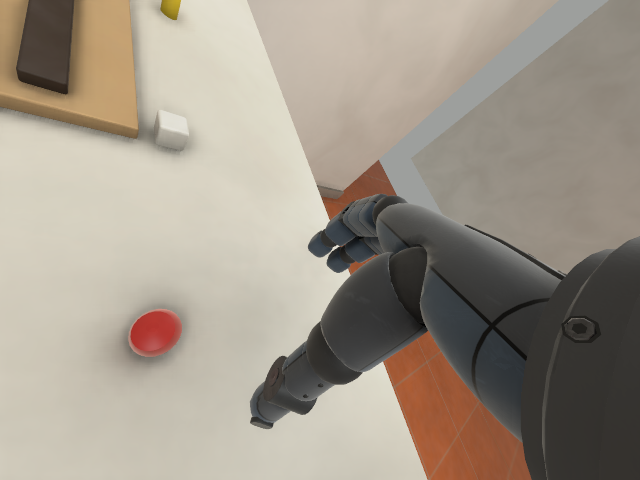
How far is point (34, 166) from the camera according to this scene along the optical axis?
0.533ft

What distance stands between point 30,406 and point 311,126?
1207mm

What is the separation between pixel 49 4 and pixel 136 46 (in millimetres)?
76

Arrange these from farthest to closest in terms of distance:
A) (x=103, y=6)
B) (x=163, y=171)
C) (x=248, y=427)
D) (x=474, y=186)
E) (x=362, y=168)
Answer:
(x=474, y=186) → (x=362, y=168) → (x=103, y=6) → (x=163, y=171) → (x=248, y=427)

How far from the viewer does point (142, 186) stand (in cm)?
20.1

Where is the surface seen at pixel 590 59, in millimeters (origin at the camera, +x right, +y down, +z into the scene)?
(2610, -1742, 2356)

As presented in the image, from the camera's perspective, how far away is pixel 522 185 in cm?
271.6

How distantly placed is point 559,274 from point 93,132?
291 mm

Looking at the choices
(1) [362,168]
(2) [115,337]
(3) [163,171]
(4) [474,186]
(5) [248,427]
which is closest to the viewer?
(2) [115,337]

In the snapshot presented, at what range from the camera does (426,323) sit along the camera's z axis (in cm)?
6.2

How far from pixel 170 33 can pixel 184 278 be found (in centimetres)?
33.7

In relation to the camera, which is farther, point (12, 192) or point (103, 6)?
point (103, 6)

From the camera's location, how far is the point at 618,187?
7.287 feet

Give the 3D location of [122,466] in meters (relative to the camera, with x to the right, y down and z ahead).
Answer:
(-0.102, 0.117, 0.126)

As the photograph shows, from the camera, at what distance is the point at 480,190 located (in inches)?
118.47

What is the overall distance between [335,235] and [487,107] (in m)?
3.814

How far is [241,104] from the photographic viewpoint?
34.0cm

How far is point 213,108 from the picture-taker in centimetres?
30.0

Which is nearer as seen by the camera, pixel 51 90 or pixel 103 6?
pixel 51 90

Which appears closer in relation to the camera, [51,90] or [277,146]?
[51,90]

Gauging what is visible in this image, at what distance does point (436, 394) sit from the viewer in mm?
1486

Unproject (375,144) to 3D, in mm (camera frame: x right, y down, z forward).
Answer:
(323, -556, 1422)

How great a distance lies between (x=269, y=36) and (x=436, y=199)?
316.9cm
